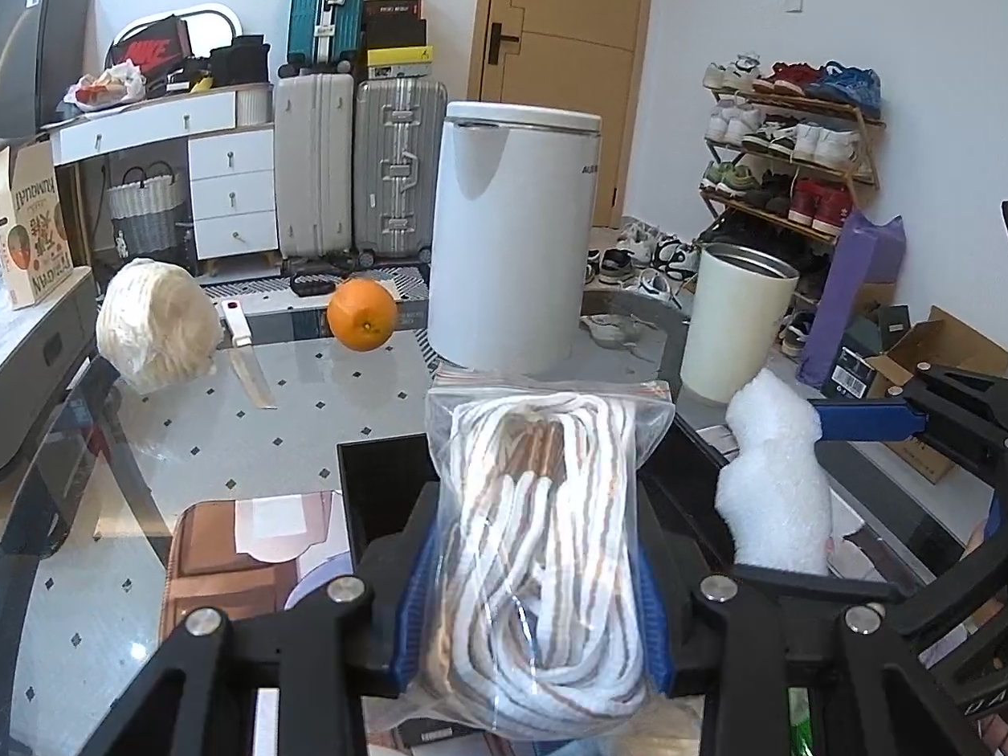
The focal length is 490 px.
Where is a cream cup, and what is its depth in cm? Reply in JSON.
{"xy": [739, 323], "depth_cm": 36.5}
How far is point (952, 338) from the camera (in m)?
1.07
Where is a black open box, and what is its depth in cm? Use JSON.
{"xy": [377, 484], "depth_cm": 21.9}
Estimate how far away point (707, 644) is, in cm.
6.8
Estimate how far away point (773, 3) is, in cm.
143.7
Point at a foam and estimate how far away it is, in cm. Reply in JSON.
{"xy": [775, 475], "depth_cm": 14.2}
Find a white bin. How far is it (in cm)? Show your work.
Location: (512, 243)
Endpoints: (432, 232), (588, 247)
Apparent size = sqrt((588 - 432)^2 + (247 - 232)^2) = 157 px
True size: about 13.3 cm
Distance from the camera = focal length * true size / apparent size = 490 * 13.3 / 157 = 41.5 cm
